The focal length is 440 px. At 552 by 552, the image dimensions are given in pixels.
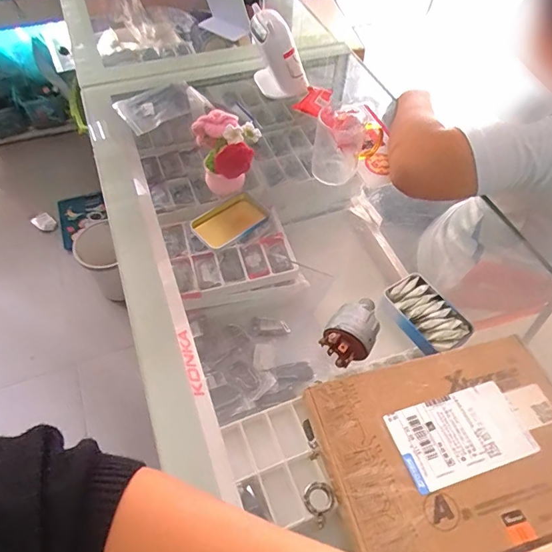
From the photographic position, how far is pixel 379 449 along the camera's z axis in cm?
41.6

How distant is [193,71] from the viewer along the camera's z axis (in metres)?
0.850

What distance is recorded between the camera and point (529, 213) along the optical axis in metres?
0.708

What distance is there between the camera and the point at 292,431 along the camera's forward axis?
73.0 cm

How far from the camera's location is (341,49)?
0.947 m

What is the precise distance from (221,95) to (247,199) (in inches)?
21.15

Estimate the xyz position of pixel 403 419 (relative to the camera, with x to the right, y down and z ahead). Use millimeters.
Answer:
(124, 140, 434)

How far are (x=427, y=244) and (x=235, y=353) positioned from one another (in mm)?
516

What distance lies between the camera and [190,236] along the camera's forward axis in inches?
33.29

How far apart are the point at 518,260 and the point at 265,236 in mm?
487

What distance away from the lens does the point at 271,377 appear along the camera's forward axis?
0.779 meters

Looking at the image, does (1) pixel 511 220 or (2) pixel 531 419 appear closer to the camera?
(2) pixel 531 419

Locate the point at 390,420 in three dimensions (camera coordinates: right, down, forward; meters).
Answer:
(0.112, 0.141, 0.434)

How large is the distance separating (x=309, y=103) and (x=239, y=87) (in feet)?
1.369

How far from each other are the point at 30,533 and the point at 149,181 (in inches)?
29.24

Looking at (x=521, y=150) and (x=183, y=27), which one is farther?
(x=183, y=27)

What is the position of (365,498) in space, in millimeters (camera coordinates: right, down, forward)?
(77, 193, 387)

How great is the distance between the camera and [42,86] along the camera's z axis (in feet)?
5.762

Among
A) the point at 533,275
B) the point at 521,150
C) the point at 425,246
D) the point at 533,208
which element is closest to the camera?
the point at 521,150

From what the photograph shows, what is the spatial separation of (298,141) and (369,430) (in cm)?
70.8

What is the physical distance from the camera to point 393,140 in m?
0.682

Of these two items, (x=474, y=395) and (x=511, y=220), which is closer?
(x=474, y=395)

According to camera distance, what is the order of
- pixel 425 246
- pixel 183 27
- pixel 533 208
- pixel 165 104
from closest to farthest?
pixel 533 208, pixel 165 104, pixel 425 246, pixel 183 27
